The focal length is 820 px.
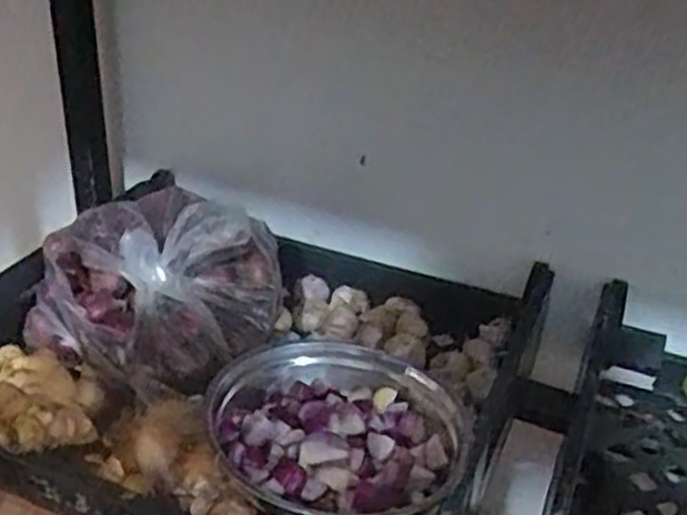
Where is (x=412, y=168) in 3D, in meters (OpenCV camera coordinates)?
(0.089, -0.116, 1.061)

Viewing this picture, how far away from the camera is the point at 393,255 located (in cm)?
105.1

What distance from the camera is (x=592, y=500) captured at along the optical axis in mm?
771

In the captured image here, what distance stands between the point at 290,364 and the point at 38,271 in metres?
0.313

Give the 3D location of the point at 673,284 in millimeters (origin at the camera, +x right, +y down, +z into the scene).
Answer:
(361, 30, 916)

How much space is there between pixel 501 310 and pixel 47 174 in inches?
26.72

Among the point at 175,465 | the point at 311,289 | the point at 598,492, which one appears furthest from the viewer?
the point at 311,289

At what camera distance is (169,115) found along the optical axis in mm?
1140

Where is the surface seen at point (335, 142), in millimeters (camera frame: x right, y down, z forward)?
(-11, -159, 1132)

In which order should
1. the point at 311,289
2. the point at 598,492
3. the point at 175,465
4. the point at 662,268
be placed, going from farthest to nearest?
1. the point at 311,289
2. the point at 662,268
3. the point at 598,492
4. the point at 175,465

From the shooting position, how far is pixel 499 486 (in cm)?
114.4

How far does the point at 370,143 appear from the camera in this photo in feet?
3.549

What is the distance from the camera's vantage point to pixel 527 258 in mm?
982

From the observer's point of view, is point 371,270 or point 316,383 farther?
point 371,270

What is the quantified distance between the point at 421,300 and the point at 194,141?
39.4 centimetres

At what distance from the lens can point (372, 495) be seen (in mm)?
658

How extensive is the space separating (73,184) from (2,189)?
0.638 ft

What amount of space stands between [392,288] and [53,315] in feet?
1.378

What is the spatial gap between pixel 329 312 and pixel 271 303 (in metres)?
0.132

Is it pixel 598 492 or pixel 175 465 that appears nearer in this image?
pixel 175 465

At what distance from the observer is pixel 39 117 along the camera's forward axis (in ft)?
3.667

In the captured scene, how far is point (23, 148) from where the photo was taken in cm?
118.2

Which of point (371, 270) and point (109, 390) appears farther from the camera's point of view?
point (371, 270)
